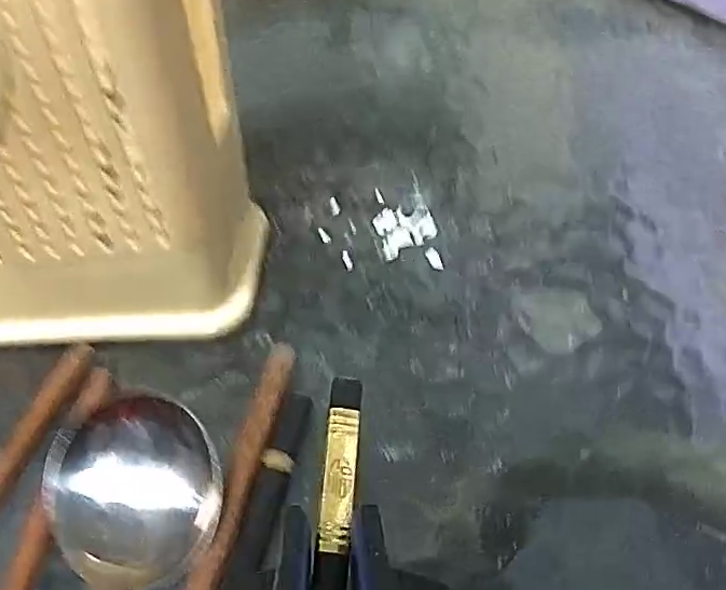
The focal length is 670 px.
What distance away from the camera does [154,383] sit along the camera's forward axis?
0.624ft

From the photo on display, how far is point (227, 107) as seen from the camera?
188 mm

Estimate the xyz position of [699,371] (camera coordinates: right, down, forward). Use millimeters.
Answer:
(101, 21, 179)

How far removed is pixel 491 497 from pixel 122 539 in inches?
3.51

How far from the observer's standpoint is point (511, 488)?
158 millimetres

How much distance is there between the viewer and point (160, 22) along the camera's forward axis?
0.447 ft

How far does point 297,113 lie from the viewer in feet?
1.00

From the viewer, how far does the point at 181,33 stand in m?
0.15

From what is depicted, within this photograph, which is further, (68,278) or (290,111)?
(290,111)

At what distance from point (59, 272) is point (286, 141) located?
129 mm

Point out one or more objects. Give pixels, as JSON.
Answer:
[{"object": "gold band", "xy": [338, 467]}]

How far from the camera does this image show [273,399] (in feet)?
0.57

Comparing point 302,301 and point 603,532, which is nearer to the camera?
point 603,532

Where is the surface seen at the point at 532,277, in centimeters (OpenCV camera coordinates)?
(5.5, -0.6, 21.2)

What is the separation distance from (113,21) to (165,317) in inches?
3.84

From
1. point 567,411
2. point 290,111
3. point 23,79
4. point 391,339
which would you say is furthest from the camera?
point 290,111

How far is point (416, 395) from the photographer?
181mm
